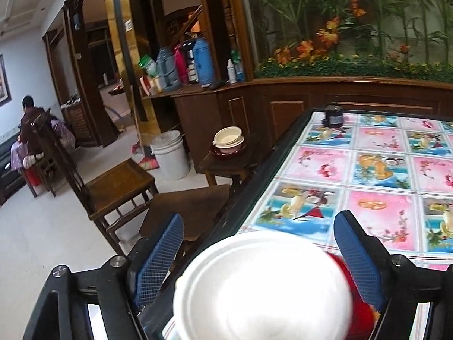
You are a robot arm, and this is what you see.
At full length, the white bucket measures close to 0.446 m.
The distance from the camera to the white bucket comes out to 1.850 m.
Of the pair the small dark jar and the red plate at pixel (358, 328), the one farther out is the small dark jar.
